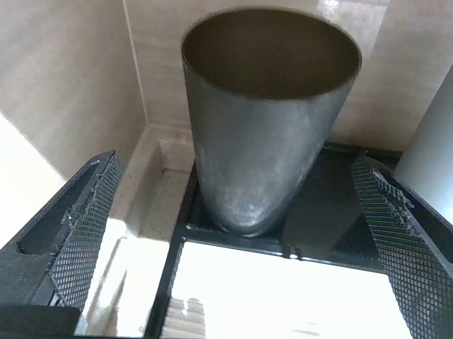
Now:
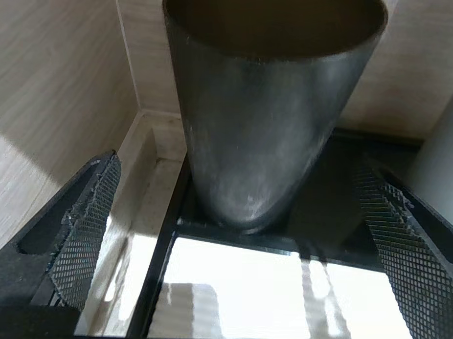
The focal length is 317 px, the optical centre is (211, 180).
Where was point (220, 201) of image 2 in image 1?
[225, 208]
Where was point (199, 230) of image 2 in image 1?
[205, 234]
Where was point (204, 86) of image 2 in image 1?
[215, 117]
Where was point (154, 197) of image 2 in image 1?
[160, 204]
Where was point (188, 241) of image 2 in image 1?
[195, 245]
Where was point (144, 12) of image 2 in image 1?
[154, 41]
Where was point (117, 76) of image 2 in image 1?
[129, 97]
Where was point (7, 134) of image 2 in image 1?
[44, 153]
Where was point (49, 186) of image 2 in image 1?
hidden
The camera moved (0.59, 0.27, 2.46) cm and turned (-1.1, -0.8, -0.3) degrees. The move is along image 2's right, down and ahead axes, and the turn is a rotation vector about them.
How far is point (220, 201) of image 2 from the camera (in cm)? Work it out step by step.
Match in image 1: (225, 208)
Lens distortion: small
Corrected for the turn = (225, 208) rotated by (1.1, 0.8, 0.3) degrees = (229, 202)
Disparity in x = 229 - 220 = 9 px, too small to triangulate
Estimated depth ≈ 15.3 cm
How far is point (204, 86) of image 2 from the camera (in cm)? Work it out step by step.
Match in image 1: (215, 117)
Lens distortion: small
Corrected for the turn = (215, 117) rotated by (1.1, 0.8, 0.3) degrees = (220, 111)
Disparity in y = 111 - 86 = 25 px
Pixels from centre = 111 - 180 = -69 px
Depth = (focal length * move down - pixels from centre * move ahead) / disparity = (317 * 0.27 - (-69) * 2.46) / 25 = (85.59 - (-169.74)) / 25 = 255.33 / 25 = 10.2 cm
